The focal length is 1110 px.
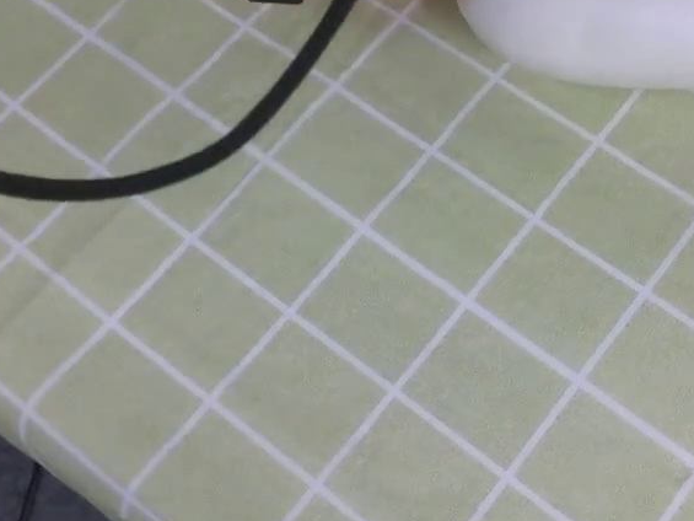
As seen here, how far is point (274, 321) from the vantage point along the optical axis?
1.308 feet

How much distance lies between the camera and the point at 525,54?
1.264ft

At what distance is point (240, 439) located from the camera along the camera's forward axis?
1.259 feet

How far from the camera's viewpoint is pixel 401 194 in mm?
410

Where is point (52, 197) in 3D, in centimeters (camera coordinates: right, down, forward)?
(-10.7, -2.4, 43.0)

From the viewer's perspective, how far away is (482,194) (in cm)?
40.4

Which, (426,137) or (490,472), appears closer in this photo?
(490,472)

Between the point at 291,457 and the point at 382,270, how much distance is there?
7.2 centimetres

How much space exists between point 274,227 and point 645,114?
144 mm

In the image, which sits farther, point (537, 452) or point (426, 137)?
point (426, 137)

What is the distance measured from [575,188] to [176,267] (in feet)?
0.482

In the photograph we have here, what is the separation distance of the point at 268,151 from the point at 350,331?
0.264 ft

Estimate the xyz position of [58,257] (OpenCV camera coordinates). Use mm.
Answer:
(-103, -2, 424)

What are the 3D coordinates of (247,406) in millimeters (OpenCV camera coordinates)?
(-33, 49, 388)

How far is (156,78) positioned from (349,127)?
3.20 inches

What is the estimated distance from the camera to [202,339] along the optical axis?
0.400m

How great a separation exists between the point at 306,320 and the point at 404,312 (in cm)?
3.4

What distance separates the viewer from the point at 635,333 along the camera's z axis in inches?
14.66

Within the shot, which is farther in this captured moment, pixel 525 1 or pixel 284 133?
pixel 284 133

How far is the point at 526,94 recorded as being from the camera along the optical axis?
418 millimetres

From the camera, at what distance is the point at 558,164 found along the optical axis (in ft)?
1.323
